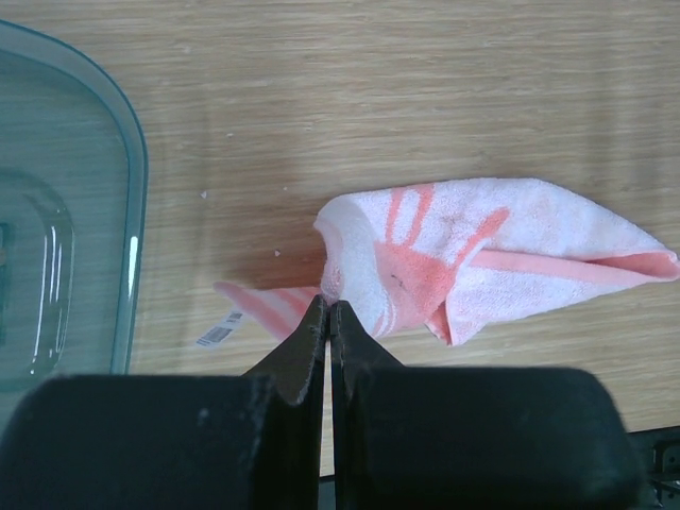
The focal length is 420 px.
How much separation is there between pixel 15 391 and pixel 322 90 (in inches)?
13.95

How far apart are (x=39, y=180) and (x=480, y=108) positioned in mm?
363

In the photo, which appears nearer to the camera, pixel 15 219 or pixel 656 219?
pixel 15 219

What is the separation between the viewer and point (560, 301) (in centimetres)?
37.0

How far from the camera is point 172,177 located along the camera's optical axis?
0.334 m

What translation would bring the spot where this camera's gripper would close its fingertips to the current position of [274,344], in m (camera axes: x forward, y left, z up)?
(0.214, 0.054, -0.058)

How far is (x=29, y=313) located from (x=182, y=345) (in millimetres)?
123

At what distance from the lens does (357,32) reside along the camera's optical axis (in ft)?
1.097

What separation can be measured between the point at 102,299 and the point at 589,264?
0.419m

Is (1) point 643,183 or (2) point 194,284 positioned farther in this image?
(1) point 643,183

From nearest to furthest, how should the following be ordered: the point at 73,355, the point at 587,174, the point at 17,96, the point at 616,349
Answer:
the point at 17,96
the point at 73,355
the point at 587,174
the point at 616,349

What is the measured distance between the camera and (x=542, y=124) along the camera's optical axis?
0.362 m

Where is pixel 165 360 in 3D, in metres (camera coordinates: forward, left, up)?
(0.354, 0.150, -0.088)

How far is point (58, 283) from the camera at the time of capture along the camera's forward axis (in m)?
0.335

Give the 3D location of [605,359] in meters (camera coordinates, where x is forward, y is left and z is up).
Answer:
(0.402, -0.257, -0.100)

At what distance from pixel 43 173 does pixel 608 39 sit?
0.482 metres

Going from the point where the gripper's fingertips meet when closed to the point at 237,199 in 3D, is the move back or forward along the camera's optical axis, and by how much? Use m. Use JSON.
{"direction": "forward", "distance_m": 0.193}

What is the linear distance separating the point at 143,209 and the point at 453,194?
23.3 cm

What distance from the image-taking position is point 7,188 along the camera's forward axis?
0.321 m

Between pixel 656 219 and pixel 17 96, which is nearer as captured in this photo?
pixel 17 96

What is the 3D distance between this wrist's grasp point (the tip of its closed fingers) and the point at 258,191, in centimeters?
21.7

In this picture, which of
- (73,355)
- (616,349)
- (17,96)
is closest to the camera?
(17,96)

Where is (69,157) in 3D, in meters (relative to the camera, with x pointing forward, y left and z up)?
(0.323, 0.213, 0.078)

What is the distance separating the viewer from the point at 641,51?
363mm

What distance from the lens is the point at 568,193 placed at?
14.26 inches

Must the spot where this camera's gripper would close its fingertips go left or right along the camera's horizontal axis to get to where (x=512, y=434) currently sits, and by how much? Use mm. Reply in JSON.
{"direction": "right", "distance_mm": 16}

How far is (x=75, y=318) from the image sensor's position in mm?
340
